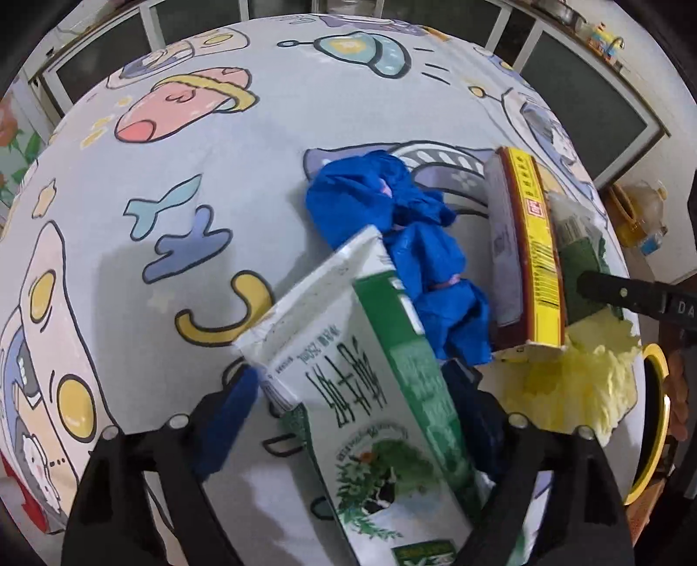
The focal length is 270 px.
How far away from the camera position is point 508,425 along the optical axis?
0.219ft

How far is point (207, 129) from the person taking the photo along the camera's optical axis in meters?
0.158

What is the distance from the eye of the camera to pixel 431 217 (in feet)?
0.379

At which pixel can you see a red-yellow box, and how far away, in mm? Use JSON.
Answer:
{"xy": [526, 257], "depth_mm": 99}

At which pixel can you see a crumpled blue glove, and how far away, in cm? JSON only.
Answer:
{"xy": [404, 244], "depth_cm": 11.4}

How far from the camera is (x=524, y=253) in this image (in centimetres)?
10.1

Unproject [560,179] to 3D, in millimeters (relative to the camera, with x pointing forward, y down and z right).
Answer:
(191, -121, 217)

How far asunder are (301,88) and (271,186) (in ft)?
0.411

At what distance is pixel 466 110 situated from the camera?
0.660 feet

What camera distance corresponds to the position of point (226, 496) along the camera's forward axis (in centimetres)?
9.2

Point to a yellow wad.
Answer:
(579, 382)

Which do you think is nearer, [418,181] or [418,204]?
[418,204]

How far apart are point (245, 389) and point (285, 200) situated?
10.5 cm

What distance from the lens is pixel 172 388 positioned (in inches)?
4.16

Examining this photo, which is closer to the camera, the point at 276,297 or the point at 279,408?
the point at 279,408

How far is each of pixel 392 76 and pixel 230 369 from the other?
0.977ft

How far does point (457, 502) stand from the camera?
62 millimetres

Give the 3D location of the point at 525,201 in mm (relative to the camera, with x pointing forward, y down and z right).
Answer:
(109, -49, 90)

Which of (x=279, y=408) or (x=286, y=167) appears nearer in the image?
(x=279, y=408)

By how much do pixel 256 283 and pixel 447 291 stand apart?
9.0 cm
